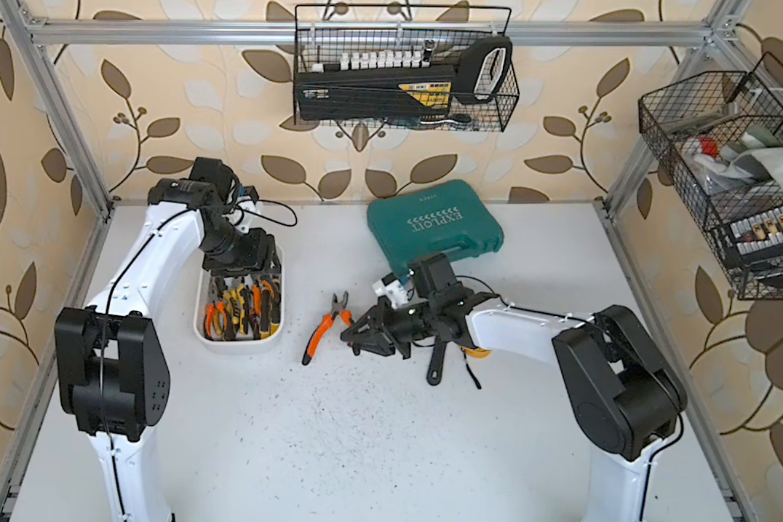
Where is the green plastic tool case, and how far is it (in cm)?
(446, 220), 113.3 cm
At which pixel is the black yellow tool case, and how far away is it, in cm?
(324, 95), 84.7 cm
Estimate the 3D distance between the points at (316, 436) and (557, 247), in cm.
65.7
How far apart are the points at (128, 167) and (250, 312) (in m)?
0.466
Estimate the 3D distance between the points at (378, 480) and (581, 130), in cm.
80.7
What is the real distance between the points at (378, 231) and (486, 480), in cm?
51.7
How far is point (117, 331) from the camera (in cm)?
53.3
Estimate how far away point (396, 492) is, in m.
0.838
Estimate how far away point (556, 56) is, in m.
0.988
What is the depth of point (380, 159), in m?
1.170
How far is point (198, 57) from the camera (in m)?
0.992
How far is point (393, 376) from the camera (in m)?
0.955
